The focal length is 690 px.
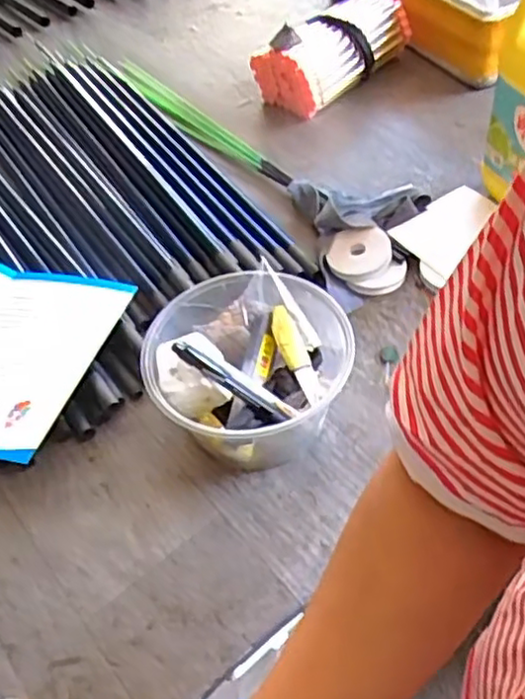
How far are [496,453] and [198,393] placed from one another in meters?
0.288

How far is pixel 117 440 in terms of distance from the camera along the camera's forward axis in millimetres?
610

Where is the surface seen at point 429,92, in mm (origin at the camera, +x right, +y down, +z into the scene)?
(232, -358, 935)

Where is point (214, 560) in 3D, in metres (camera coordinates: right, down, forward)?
(-0.037, 0.162, 0.534)

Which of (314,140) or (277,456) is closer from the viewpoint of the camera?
(277,456)

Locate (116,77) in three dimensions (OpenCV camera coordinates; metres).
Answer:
(-0.222, -0.413, 1.031)

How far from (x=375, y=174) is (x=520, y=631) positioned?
56.7 centimetres

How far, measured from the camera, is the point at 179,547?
540mm

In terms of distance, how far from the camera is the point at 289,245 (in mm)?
746

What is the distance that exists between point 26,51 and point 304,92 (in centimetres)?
50.8

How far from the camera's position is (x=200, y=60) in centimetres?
107.8

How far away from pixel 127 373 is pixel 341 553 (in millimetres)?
317

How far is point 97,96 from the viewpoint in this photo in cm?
97.5

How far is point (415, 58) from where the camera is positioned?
973 mm

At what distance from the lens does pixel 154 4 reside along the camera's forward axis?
1276mm

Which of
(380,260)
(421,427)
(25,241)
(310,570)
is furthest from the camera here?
(25,241)

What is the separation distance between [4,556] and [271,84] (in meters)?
0.693

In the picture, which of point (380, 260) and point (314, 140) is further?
point (314, 140)

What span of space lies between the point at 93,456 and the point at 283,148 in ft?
1.591

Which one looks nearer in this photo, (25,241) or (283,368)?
(283,368)

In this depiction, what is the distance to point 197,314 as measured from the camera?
23.59 inches

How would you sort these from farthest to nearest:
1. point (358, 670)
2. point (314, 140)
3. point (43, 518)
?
1. point (314, 140)
2. point (43, 518)
3. point (358, 670)

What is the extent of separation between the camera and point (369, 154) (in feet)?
2.809
